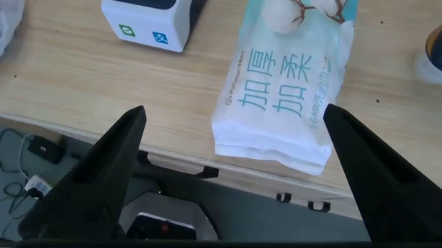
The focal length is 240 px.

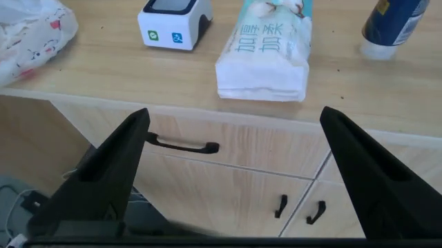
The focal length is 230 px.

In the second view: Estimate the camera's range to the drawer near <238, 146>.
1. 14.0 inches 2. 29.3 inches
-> 1
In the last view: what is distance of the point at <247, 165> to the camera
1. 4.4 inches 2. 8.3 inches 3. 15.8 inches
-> 3
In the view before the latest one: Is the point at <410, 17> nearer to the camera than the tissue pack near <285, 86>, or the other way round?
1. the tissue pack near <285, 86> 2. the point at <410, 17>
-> 1
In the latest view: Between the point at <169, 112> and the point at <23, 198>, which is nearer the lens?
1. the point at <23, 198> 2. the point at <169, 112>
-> 2
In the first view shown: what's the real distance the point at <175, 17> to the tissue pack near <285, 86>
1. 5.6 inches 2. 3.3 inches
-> 1
